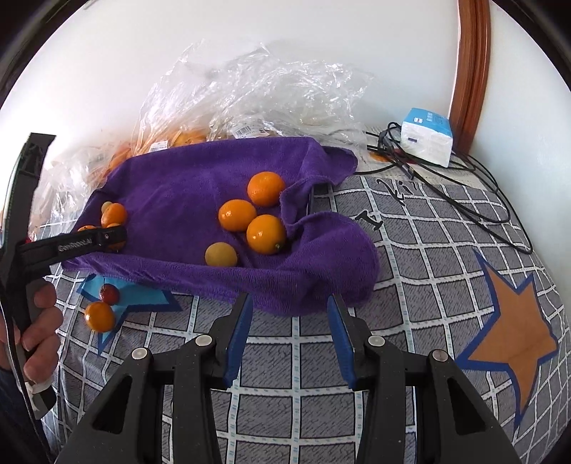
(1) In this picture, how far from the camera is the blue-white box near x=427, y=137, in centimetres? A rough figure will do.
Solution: 26
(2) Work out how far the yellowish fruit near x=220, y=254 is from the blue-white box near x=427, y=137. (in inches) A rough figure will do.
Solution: 13
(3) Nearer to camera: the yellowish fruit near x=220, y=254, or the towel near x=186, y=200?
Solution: yellowish fruit
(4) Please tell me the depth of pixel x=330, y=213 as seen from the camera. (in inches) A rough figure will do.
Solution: 6
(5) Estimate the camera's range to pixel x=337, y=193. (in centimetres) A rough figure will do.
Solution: 24
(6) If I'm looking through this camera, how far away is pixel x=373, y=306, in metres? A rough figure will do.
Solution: 0.16
